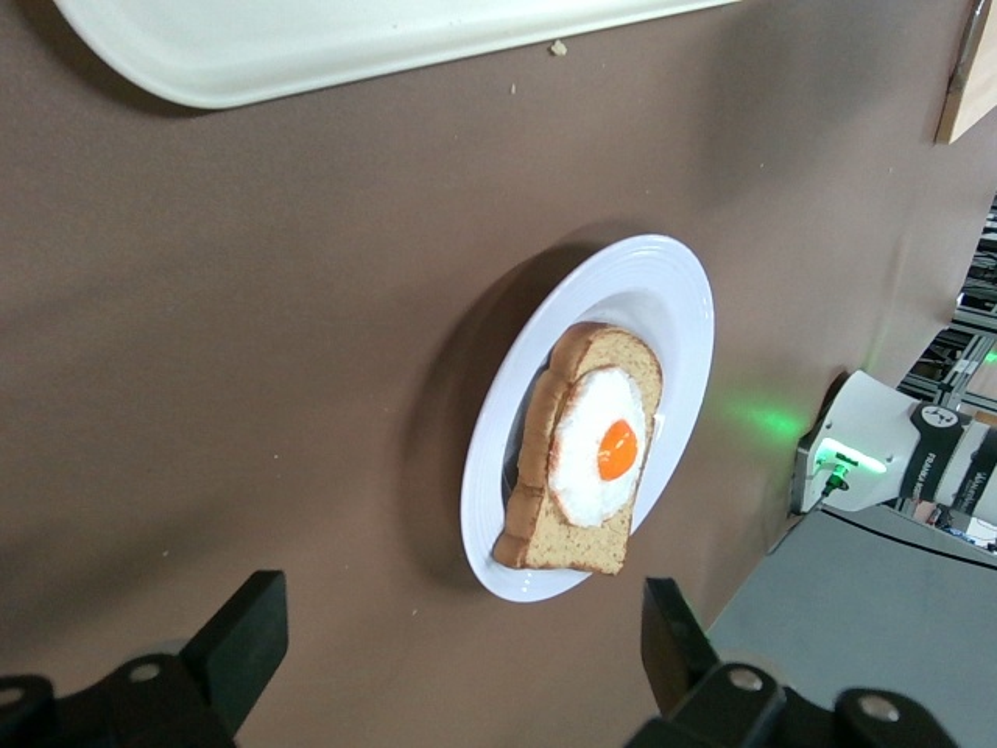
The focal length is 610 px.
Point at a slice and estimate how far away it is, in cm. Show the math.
Position in the image: (538, 538)
Edge pixels: (555, 568), (614, 326)
Apparent size = √((614 − 555)² + (568 − 326)²) = 249 px
Real size ≈ 13.6 cm
Distance = focal length × real size ÷ apparent size = 610 × 13.6 ÷ 249 = 33.3 cm
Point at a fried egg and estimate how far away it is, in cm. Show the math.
Position in the image: (600, 432)
Edge pixels: (581, 525), (616, 366)
Apparent size = √((616 − 581)² + (525 − 366)²) = 163 px
Real size ≈ 8.9 cm
Distance = focal length × real size ÷ apparent size = 610 × 8.9 ÷ 163 = 33.3 cm
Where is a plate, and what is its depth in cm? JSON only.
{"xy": [645, 284], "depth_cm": 32.3}
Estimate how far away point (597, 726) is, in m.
0.612
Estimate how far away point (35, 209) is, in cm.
15.9
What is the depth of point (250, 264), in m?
0.204
